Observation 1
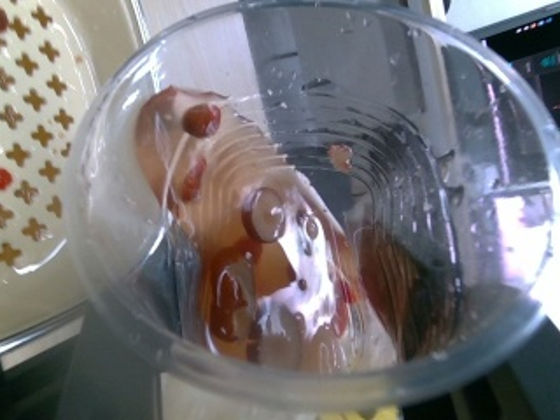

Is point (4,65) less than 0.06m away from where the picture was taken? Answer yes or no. no
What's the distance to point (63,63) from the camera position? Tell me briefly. Somewhere near 0.14m.
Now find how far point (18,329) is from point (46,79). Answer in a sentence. My estimate is 0.09m.
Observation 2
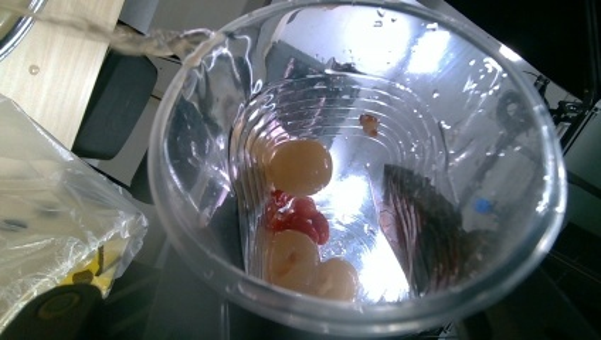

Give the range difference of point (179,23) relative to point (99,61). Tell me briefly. Around 1.01m deeper.
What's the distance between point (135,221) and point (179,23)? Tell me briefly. Looks like 1.39m.
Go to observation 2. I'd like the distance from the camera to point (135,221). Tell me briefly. Depth: 0.26m.
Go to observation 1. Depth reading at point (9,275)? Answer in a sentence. That's 0.12m.
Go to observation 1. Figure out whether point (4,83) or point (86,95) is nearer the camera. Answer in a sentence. Point (4,83) is nearer the lens.
